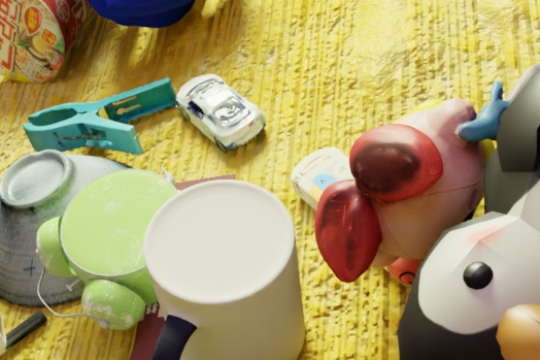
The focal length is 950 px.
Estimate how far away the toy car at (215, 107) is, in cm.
68.9
